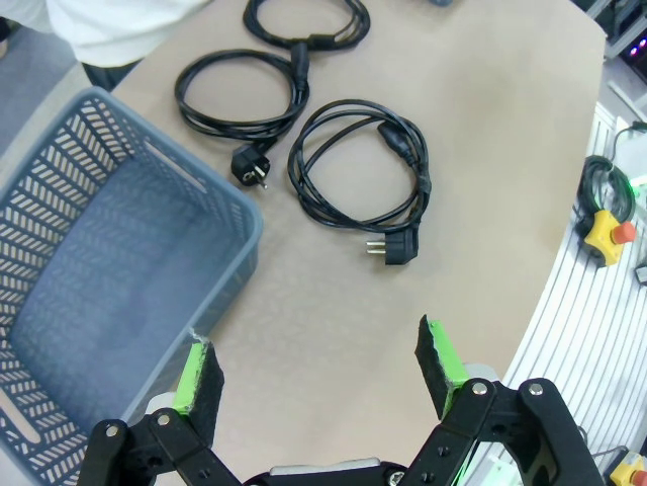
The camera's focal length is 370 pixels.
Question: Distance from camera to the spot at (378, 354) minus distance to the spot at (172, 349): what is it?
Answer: Depth difference is 137 millimetres.

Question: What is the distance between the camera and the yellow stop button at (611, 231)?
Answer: 529 millimetres, roughly.

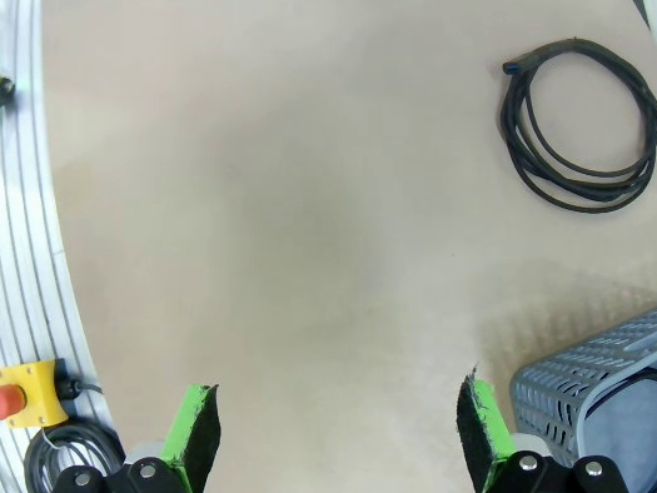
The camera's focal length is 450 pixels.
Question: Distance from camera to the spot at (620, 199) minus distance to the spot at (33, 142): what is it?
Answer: Depth difference is -159 millimetres.

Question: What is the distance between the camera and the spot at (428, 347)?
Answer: 321 millimetres, roughly.

